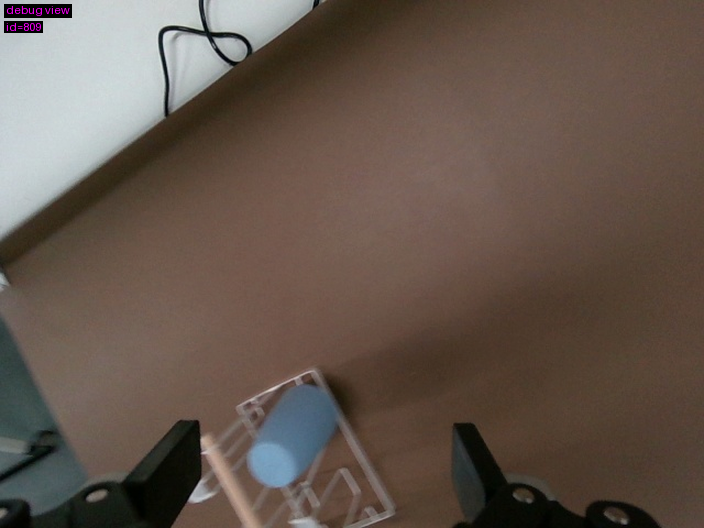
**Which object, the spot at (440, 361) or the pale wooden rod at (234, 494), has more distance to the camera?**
The spot at (440, 361), it's more distant.

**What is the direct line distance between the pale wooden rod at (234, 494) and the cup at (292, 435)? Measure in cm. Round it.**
My estimate is 8 centimetres.

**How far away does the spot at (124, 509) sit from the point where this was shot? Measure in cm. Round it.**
The camera is 10 centimetres from the spot at (124, 509).

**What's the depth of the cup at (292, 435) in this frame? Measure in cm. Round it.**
About 46 centimetres from the camera.

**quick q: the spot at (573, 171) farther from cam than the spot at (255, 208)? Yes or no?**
No

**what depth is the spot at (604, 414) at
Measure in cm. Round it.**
Approximately 49 centimetres.

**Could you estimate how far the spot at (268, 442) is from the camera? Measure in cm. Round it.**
Its depth is about 44 centimetres.

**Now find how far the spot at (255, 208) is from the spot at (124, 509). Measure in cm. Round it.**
The distance is about 49 centimetres.

